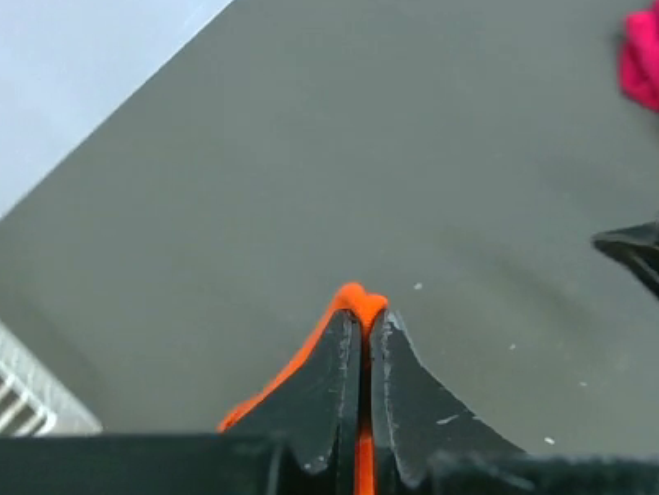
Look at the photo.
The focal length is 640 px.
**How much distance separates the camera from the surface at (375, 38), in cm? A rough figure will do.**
The camera is 74 cm from the surface at (375, 38).

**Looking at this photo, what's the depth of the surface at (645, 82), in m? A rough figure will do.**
Close to 0.67 m.

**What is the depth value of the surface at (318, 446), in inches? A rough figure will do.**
Maybe 3 in.

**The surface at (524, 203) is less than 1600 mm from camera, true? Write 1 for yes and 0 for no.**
1

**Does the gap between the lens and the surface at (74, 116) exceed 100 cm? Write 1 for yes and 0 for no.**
0

